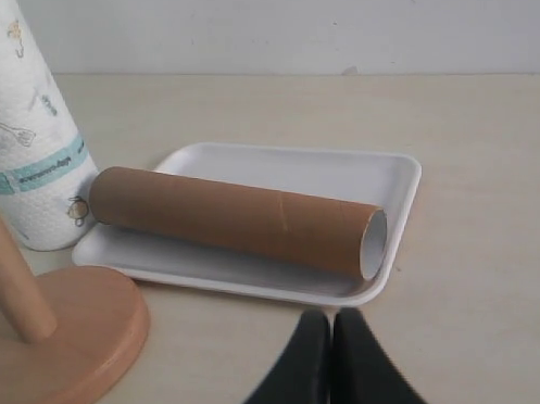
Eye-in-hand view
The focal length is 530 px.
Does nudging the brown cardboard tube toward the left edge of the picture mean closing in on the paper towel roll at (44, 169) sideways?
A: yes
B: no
A
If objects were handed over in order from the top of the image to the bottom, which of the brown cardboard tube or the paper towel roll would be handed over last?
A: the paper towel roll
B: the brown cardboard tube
B
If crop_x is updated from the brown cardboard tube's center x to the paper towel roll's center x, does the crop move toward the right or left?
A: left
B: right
A
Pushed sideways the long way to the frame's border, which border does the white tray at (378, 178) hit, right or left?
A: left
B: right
A
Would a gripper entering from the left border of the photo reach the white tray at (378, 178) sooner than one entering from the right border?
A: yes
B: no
B
